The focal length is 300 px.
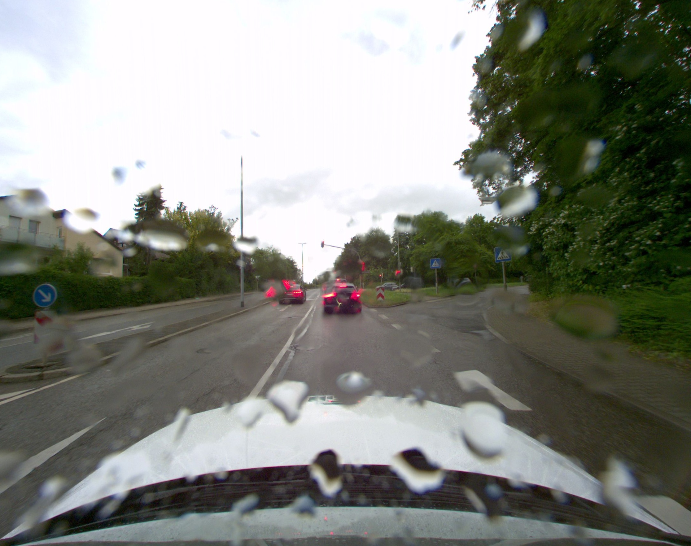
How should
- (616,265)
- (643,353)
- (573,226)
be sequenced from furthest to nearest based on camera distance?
(573,226) > (616,265) > (643,353)

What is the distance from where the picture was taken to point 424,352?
6502 mm

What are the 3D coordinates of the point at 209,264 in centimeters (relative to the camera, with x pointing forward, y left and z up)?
(3581, 1668, 104)

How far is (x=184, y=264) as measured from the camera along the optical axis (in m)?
31.5

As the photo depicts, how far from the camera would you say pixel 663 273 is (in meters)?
6.18

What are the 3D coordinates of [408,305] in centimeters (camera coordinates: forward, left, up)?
(1849, -373, -200)

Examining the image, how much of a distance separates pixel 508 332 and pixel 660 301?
11.8 feet

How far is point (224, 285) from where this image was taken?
41.0 metres

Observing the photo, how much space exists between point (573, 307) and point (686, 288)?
19.6 ft

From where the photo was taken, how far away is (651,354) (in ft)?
18.7

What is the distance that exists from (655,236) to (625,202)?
133cm

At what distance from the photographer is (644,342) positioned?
5.97 meters

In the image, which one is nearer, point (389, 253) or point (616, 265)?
point (616, 265)

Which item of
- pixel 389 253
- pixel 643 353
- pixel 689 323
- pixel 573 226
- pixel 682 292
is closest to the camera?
pixel 689 323

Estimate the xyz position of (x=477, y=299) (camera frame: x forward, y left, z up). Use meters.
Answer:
(21.68, -9.22, -1.90)

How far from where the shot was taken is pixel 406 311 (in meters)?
15.1

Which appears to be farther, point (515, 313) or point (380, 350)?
point (515, 313)

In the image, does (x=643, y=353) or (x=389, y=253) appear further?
(x=389, y=253)

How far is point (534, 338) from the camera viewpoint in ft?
25.5

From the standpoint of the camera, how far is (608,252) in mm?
7307

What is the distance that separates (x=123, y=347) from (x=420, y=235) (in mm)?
52099

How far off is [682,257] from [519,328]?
13.1ft

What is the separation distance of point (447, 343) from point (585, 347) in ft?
8.74
